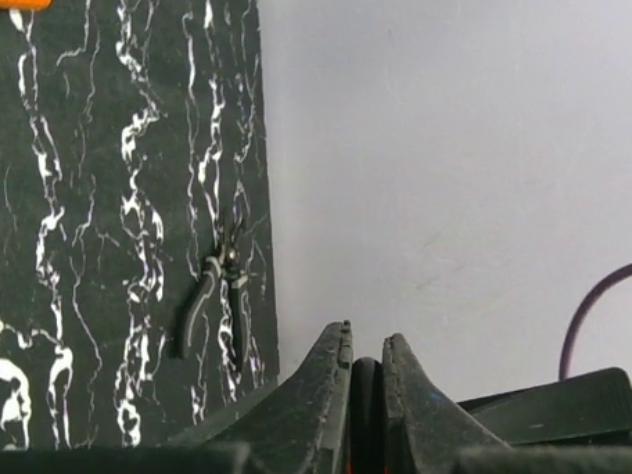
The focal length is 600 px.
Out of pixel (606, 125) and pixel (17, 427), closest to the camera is pixel (17, 427).
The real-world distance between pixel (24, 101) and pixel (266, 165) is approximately 34.5 cm.
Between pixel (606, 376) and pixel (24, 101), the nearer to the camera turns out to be pixel (606, 376).
